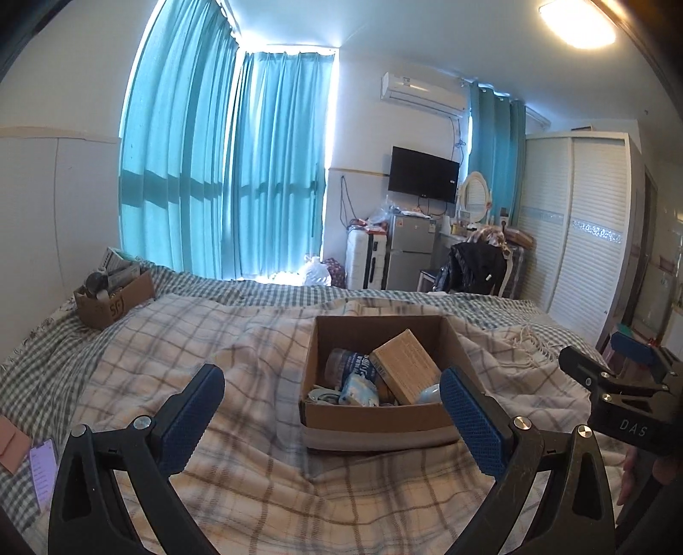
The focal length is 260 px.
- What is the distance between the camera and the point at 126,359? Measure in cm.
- 32.0 cm
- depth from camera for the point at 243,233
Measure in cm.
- 240.6 cm
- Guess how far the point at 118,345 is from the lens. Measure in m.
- 0.335 m
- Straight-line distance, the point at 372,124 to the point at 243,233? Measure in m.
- 1.617 m
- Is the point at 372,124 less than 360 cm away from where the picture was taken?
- yes
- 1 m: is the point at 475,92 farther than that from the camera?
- yes
